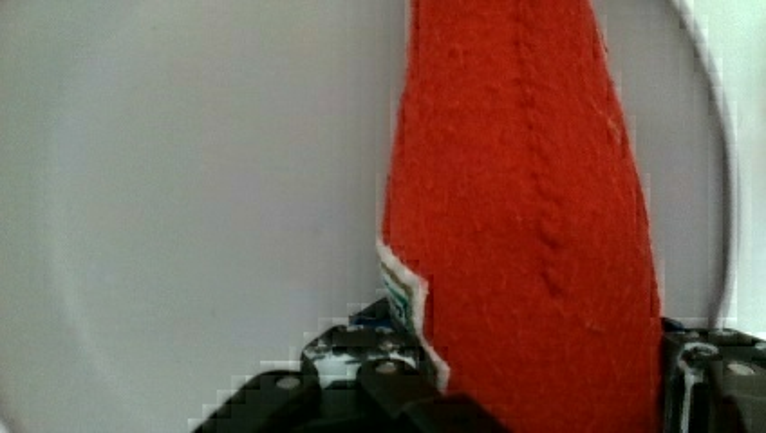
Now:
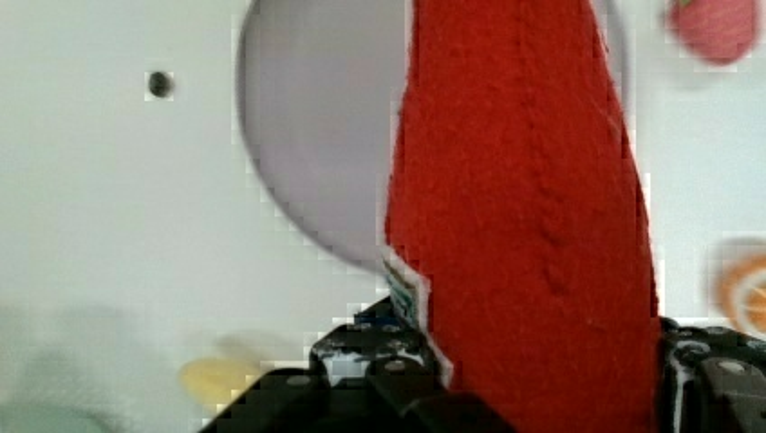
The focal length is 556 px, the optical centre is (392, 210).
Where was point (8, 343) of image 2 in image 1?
out of view
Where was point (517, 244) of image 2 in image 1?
moved
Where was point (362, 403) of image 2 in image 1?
on the gripper
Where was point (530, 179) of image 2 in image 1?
moved
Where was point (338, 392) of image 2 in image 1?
on the gripper
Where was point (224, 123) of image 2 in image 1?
out of view
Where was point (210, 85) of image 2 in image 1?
out of view
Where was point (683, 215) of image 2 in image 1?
out of view
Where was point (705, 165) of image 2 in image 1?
out of view
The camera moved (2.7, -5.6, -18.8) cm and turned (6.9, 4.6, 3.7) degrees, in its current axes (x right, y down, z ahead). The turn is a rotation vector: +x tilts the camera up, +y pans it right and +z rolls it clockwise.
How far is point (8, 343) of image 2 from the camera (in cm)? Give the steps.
Match in image 1: out of view, so can't triangulate
Estimated depth: about 36.2 cm
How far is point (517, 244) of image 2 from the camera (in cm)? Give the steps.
Match in image 1: it moved, so can't triangulate
Estimated depth: about 12.3 cm
